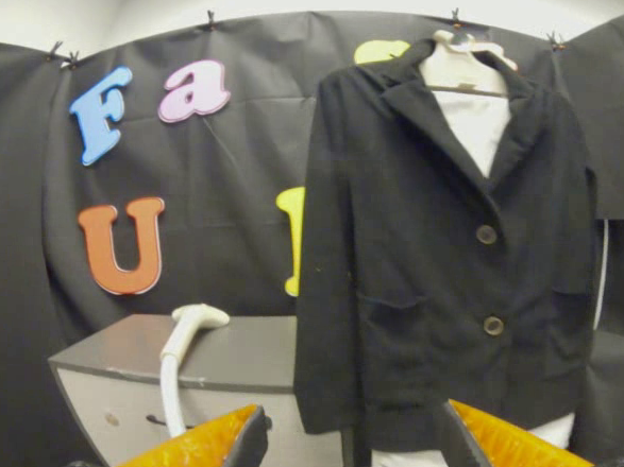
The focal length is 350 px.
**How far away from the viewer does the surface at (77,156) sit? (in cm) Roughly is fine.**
89 cm

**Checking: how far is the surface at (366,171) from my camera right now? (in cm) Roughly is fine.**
40 cm

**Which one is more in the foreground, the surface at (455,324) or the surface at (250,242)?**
the surface at (455,324)

